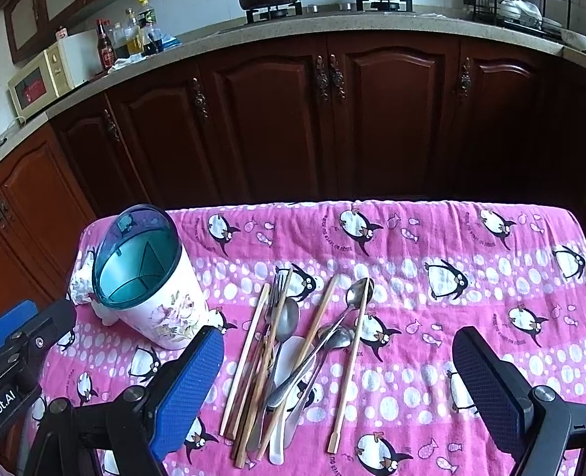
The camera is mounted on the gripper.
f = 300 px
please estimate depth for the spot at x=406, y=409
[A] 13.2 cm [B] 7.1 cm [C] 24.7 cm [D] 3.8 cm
C
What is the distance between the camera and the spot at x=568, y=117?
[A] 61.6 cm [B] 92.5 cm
A
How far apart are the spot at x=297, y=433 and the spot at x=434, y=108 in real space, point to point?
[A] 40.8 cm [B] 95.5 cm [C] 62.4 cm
B
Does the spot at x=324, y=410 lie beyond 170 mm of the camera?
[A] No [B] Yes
B
